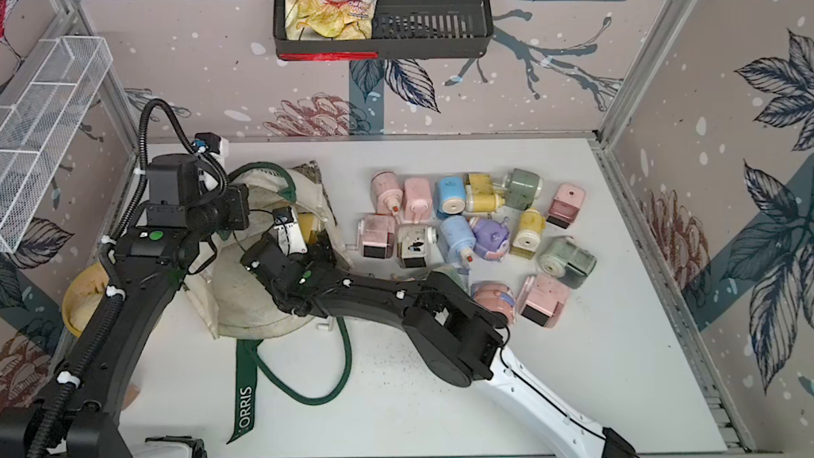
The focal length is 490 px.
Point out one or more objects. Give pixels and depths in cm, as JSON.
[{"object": "pink boxy pencil sharpener", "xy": [545, 300], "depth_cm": 89.8}, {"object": "pink square pencil sharpener", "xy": [565, 203], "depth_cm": 103.2}, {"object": "cream pencil sharpener", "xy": [417, 243], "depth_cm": 97.7}]
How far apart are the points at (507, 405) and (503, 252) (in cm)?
38.2
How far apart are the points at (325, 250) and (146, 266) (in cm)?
44.2
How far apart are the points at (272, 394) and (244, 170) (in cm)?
39.1
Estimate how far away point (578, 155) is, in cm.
120.8
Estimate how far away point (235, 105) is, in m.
1.20
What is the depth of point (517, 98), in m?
1.21
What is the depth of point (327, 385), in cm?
84.7
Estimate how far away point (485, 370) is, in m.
0.63
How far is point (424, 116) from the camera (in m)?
1.24
